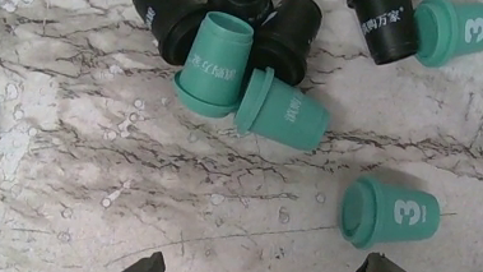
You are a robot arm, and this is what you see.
Compared with the gripper, is the black tapered plastic coffee capsule at x=173, y=15 farther left?
yes

Does the teal tapered plastic coffee capsule at x=380, y=212 appear to the left or to the right of the black tapered plastic coffee capsule at x=173, y=15 in the frame?
right

Which way in the image, up or down, should the robot move the black tapered plastic coffee capsule at x=173, y=15 to put it at the teal tapered plastic coffee capsule at x=380, y=212?
down

